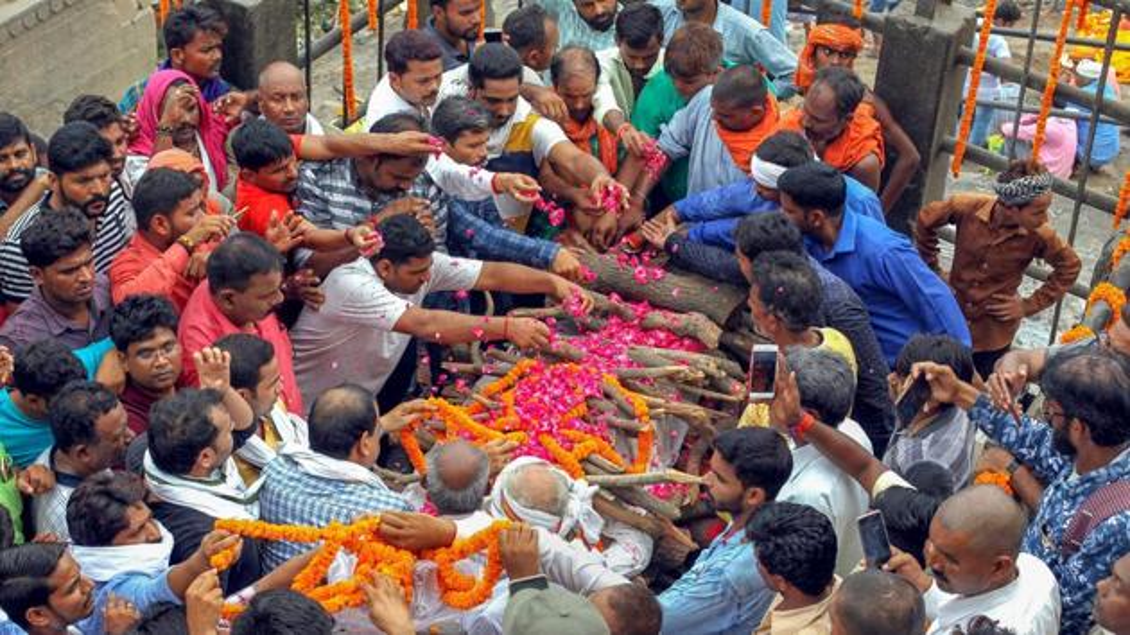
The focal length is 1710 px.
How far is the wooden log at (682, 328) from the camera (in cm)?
733.2
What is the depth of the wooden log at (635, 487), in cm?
644.9
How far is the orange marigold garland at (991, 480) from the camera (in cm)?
642.2
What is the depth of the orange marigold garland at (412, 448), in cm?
672.7
